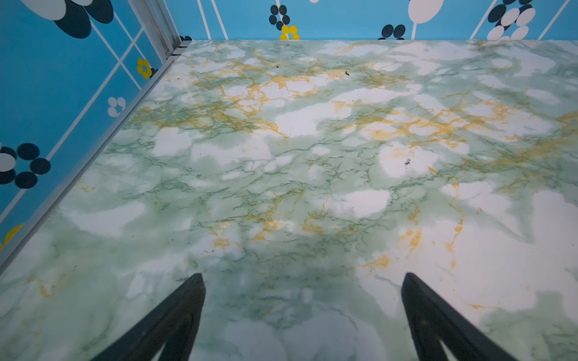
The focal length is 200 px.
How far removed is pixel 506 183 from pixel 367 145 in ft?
0.407

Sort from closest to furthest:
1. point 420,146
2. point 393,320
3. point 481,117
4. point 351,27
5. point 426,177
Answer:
point 393,320
point 426,177
point 420,146
point 481,117
point 351,27

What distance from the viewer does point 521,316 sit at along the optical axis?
0.127 meters

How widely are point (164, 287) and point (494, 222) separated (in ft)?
0.832

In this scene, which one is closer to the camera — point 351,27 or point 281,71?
point 281,71

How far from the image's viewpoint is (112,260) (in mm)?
153

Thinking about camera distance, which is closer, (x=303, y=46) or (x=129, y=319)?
(x=129, y=319)

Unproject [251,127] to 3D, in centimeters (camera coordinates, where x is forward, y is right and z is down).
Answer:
(23.3, -5.7, -4.3)

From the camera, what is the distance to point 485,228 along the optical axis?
0.522 ft

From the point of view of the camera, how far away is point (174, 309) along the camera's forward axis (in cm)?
7.4

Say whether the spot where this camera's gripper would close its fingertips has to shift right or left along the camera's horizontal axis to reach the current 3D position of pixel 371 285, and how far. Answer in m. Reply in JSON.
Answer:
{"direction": "right", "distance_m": 0.049}

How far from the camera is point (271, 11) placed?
14.42 inches

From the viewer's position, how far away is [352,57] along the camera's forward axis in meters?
0.315

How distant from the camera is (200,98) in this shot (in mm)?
266

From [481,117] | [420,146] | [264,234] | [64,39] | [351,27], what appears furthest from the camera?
[351,27]

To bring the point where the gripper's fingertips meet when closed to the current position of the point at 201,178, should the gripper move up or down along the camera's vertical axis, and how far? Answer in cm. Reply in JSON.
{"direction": "up", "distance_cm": 4.1}

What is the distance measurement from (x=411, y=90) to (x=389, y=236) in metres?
0.193

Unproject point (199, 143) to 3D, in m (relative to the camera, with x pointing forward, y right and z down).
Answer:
(0.221, -0.111, -0.025)

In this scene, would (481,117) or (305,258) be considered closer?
(305,258)

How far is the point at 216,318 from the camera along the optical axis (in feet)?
0.430

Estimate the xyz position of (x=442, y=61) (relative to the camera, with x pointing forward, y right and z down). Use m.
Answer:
(0.303, 0.210, -0.148)

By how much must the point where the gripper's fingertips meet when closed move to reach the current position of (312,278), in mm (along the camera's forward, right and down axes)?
(49, 8, 23)

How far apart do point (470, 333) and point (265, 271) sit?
11.7 cm

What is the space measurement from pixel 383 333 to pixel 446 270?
6.2 cm

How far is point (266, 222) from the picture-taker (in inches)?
6.60

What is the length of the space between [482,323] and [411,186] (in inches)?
3.75

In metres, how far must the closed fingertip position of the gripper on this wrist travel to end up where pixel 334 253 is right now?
0.065
